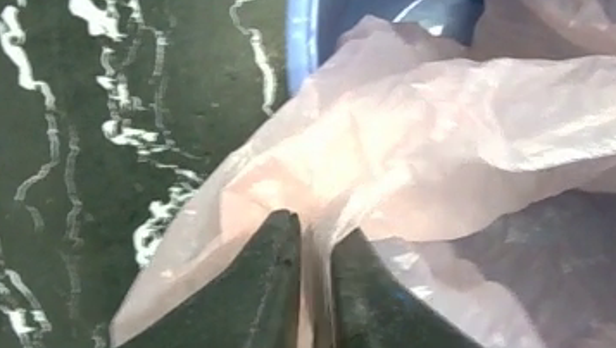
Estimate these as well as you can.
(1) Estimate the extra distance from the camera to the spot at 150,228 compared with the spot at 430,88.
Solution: 323 millimetres.
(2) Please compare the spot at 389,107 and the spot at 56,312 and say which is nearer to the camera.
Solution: The spot at 389,107.
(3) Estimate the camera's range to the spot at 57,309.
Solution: 464 millimetres.
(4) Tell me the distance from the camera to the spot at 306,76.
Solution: 187 millimetres.
